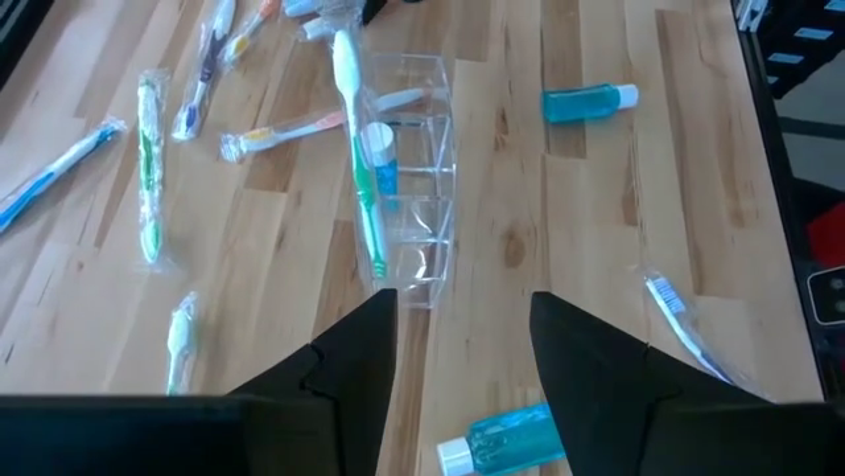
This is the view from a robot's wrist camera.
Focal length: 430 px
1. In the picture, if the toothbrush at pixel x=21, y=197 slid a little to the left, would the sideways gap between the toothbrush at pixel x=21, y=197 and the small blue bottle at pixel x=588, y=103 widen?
yes
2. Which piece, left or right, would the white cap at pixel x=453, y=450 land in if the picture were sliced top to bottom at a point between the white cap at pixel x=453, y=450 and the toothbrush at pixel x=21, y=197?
right
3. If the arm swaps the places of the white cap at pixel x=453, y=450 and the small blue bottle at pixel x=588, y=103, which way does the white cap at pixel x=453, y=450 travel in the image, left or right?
right
